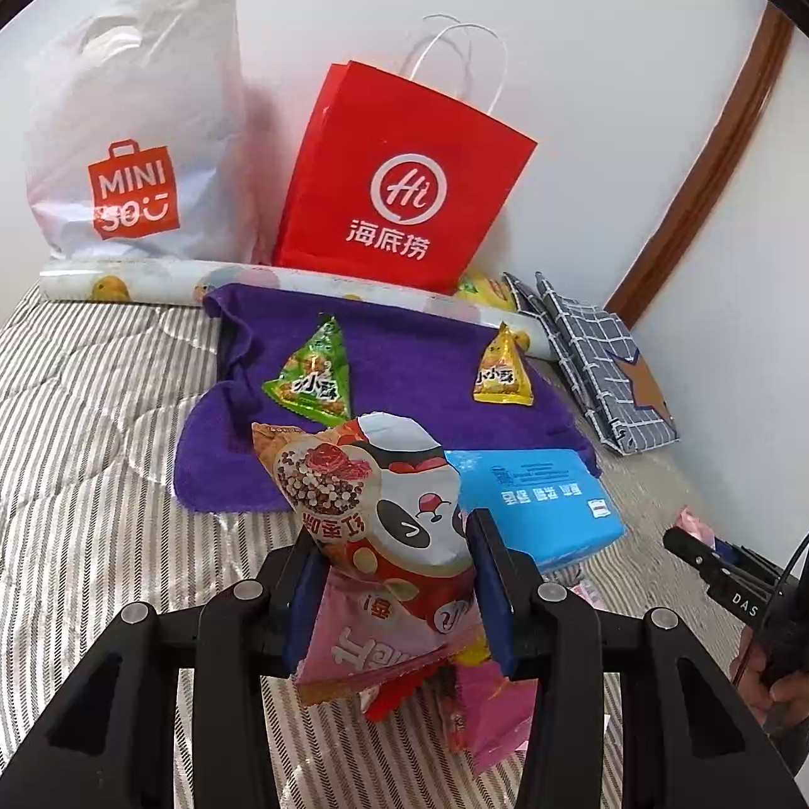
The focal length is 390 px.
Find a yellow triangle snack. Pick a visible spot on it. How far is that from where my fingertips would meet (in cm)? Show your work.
Where the fingertips would meet: pixel (400, 520), depth ≈ 13.1 cm
Yellow triangle snack: pixel (503, 375), depth ≈ 39.9 cm
Ahead = object depth - fingertip depth = 39.9 - 13.1 = 26.8 cm
Right of the fingertips ≈ 10.9 cm
Down from the fingertips ≈ -8.1 cm
Straight-line distance = sqrt(ahead^2 + right^2 + down^2) = sqrt(26.8^2 + 10.9^2 + (-8.1)^2) = 30.0 cm
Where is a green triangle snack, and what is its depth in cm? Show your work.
Position in the image: (314, 375)
Edge pixels: (296, 351), (350, 400)
Size in the image = sqrt((350 - 296)^2 + (400 - 351)^2) = 73 px
Physical size ≈ 5.6 cm
Depth = focal length * physical size / size in the image = 390 * 5.6 / 73 = 29.9 cm
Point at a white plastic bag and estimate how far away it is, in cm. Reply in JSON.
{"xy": [135, 148], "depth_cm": 20.7}
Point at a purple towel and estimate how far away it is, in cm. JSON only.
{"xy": [424, 368], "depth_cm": 39.8}
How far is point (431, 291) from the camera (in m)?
0.470
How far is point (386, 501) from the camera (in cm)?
9.6
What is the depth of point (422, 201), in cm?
37.9
